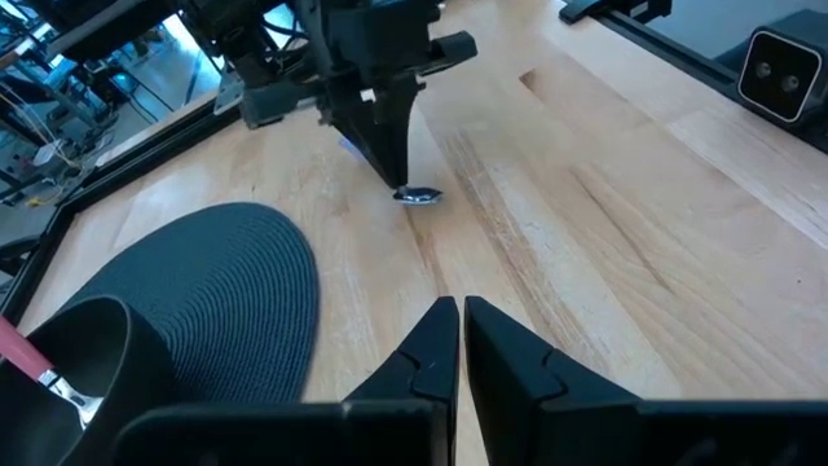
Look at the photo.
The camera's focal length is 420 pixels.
**Question:** How far is the black bowl at pixel x=98, y=342 beyond where the jaws currently end, along the gripper axis (cm)?
**Answer:** 16.1 centimeters

**Question:** The pink-handled utensil at pixel x=30, y=356, left or right of the fingertips, and how much (cm)?
**Answer:** left 28.3 centimeters

**Question:** to reach the black bowl at pixel x=98, y=342 do the jaws go right?
**Answer:** no

**Question:** Along the viewing direction, how far away is the pink-handled utensil at pixel x=30, y=356 (cm)?
**Answer:** 29.2 centimeters

